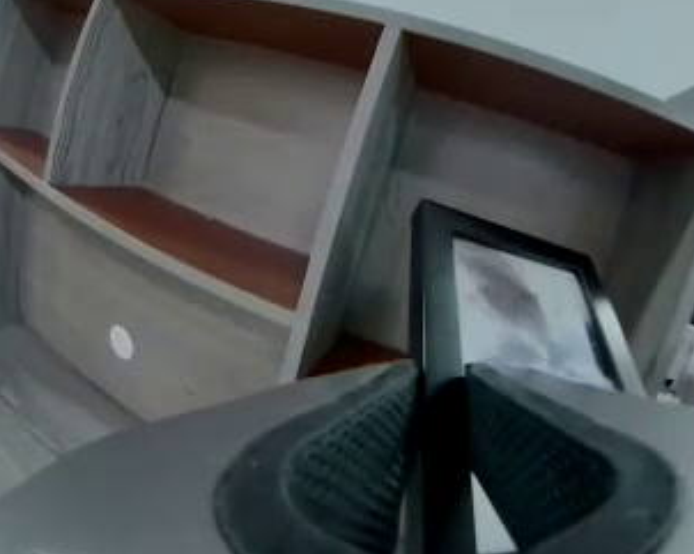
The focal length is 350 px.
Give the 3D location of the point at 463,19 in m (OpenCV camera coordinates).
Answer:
(0.107, -0.257, 0.272)

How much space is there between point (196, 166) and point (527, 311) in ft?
1.310

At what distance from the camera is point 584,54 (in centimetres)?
24.6

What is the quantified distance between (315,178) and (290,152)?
0.041 metres

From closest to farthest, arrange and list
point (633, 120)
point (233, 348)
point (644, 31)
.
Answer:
point (633, 120), point (644, 31), point (233, 348)

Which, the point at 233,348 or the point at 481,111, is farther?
the point at 233,348

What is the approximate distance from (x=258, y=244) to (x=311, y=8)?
0.782 feet

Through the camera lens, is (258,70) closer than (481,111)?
No

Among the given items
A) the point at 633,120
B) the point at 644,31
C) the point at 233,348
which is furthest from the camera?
the point at 233,348

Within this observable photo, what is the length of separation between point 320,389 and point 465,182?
27.8cm

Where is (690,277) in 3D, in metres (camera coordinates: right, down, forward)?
(0.227, 0.014, 0.167)

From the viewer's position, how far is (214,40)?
362mm

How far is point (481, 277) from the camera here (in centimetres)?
13.6

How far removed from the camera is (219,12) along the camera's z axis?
0.863 ft

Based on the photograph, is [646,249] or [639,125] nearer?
[639,125]

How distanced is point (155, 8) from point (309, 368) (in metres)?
0.388

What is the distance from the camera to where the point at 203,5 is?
255 mm

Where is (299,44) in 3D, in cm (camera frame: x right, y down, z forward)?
(-5.6, -22.1, 29.6)

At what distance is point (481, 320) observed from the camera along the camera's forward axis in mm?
131

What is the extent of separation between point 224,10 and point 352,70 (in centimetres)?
14.1

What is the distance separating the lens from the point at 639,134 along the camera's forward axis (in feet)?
0.629

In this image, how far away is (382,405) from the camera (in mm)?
102

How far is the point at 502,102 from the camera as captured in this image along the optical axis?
25.6 centimetres
